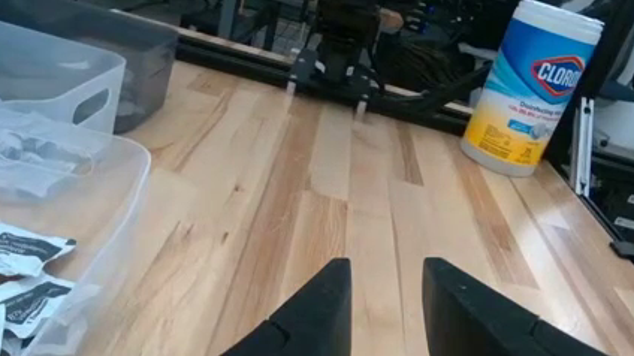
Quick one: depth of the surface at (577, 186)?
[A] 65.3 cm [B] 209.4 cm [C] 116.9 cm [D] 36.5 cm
[A]
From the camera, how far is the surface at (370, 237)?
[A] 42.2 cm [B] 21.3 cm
[A]
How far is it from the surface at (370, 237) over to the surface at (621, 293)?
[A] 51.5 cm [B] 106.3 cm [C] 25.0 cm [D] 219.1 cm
[C]
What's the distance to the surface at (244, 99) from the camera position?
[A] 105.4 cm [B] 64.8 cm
[B]
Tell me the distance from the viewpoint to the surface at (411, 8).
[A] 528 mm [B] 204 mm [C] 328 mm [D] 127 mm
[A]
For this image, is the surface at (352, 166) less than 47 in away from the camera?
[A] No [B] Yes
[B]
